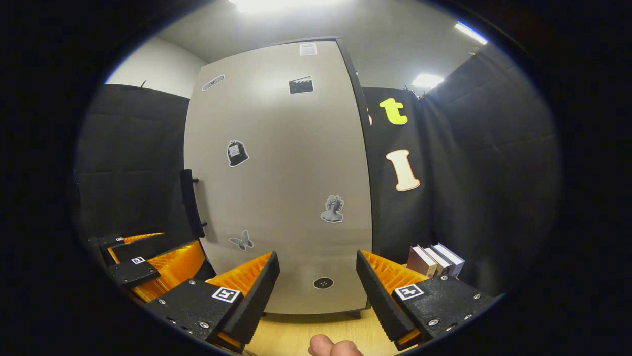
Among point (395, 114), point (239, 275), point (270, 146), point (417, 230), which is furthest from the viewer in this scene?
point (395, 114)

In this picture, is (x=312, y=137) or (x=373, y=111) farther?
(x=373, y=111)

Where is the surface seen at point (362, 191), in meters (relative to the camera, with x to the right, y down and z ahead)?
(0.080, 0.026, 0.271)

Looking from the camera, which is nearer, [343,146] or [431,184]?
[343,146]

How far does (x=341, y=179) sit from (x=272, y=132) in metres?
0.148

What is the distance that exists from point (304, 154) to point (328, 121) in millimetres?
79

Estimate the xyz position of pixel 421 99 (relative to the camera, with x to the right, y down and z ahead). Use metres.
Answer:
(0.897, -0.760, 1.022)

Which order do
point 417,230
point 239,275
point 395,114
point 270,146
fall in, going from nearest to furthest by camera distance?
point 239,275 < point 270,146 < point 417,230 < point 395,114

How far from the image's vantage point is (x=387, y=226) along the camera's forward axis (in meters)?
0.851

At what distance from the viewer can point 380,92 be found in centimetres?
116.8

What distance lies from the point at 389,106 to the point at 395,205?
0.885 metres

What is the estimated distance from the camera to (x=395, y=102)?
3.679 feet

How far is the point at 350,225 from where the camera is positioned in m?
0.270

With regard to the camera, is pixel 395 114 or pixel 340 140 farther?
pixel 395 114

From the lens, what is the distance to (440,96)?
766 mm

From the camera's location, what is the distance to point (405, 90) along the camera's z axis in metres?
1.147

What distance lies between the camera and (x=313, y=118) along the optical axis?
0.265 meters

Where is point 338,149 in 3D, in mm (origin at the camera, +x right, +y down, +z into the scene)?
(38, -55, 268)

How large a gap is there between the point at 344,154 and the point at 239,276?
244 mm

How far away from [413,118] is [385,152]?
48.9 cm

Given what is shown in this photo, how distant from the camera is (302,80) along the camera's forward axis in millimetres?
264

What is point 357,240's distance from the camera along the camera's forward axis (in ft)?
0.886

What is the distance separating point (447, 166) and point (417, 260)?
747 mm
